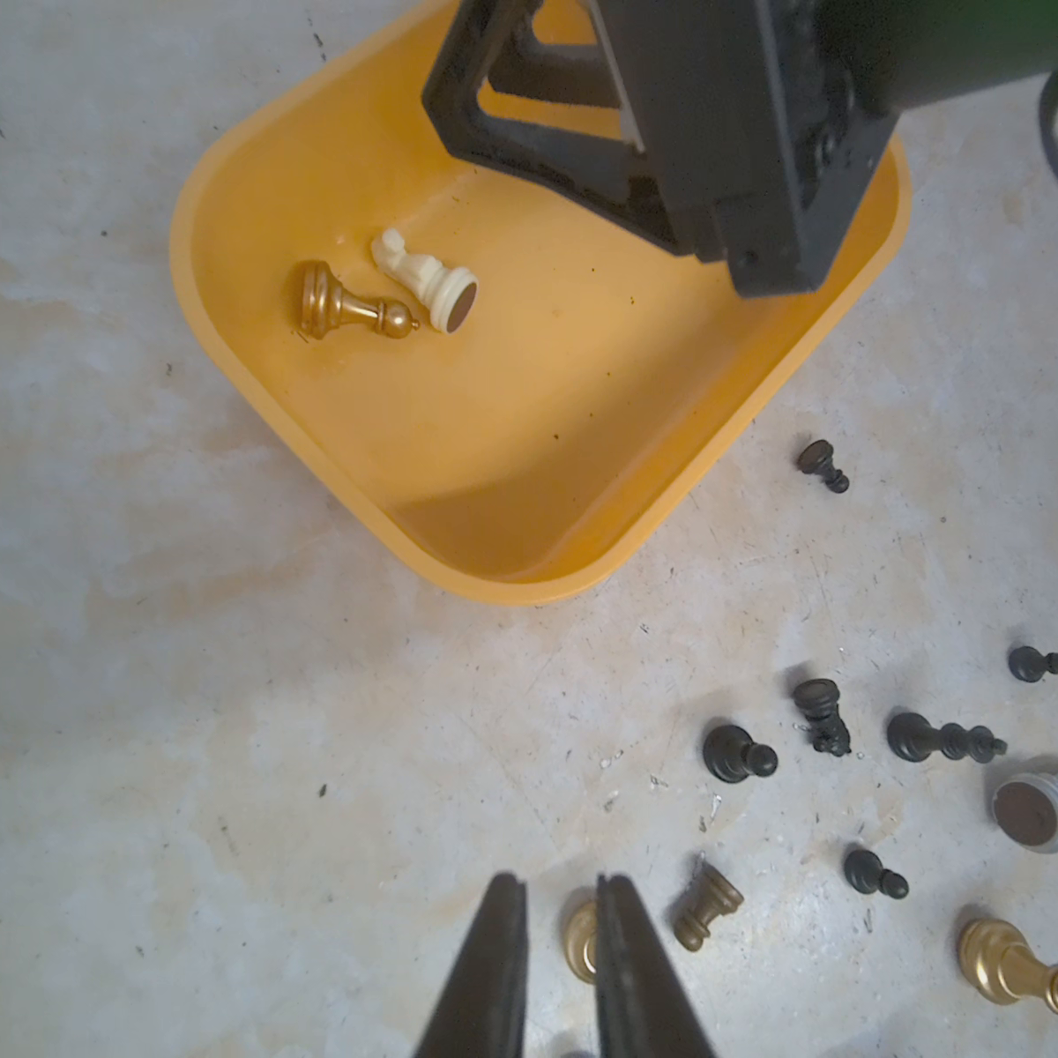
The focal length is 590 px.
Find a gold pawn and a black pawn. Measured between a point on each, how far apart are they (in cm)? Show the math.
Gold pawn: at (332, 306), depth ≈ 21.7 cm
Black pawn: at (738, 758), depth ≈ 22.3 cm
Gap in the image plane ≈ 21.7 cm
Depth gap = 22.3 - 21.7 = 0.6 cm
Distance = sqrt(gap in the image plane^2 + depth gap^2) = sqrt(21.7^2 + 0.6^2) = 21.7 cm
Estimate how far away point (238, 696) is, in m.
0.204
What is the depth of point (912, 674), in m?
0.261
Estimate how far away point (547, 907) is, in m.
0.213
